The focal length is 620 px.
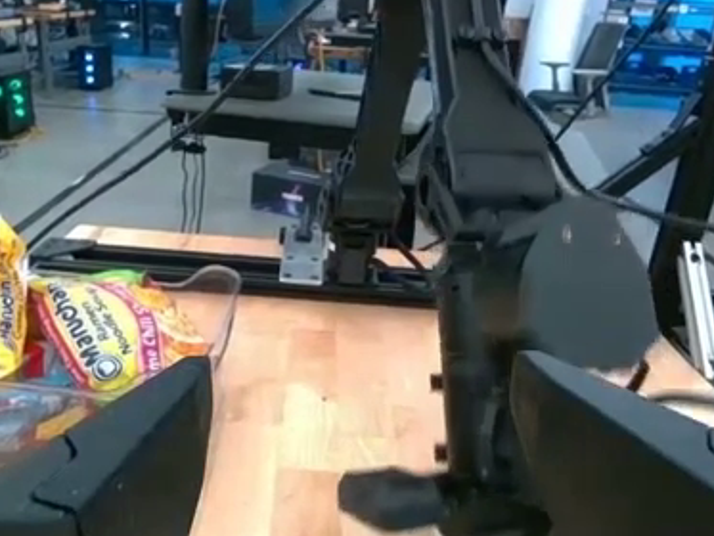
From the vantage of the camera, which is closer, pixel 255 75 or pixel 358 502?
pixel 358 502

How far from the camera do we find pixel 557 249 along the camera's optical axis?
273 mm

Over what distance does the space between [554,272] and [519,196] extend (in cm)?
8.3

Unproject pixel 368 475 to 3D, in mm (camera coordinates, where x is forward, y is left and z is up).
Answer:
(320, -5, -106)

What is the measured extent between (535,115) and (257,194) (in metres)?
3.180

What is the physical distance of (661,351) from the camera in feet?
2.280

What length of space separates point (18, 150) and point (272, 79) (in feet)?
12.111

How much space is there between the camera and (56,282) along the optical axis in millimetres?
443

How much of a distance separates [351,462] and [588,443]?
1.350 feet

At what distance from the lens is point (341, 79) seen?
1.352m

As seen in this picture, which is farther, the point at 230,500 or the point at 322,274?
the point at 322,274

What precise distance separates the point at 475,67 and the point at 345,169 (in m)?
0.294

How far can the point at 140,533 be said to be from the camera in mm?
72

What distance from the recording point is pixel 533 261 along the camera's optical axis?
0.270 m

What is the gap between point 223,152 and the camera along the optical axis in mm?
4377

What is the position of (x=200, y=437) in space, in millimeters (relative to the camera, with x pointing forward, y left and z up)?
(95, 25, -27)

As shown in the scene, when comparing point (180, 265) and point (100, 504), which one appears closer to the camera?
point (100, 504)

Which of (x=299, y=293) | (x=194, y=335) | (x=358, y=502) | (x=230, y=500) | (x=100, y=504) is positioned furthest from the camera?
(x=299, y=293)

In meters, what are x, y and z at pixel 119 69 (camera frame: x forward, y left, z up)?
(5.531, 2.200, 1.836)

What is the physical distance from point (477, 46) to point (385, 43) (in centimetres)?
17.9

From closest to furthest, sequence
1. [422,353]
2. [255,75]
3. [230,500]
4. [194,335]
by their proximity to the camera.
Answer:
[230,500] < [194,335] < [422,353] < [255,75]

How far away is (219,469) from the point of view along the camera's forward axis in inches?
17.76

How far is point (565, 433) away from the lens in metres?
0.091
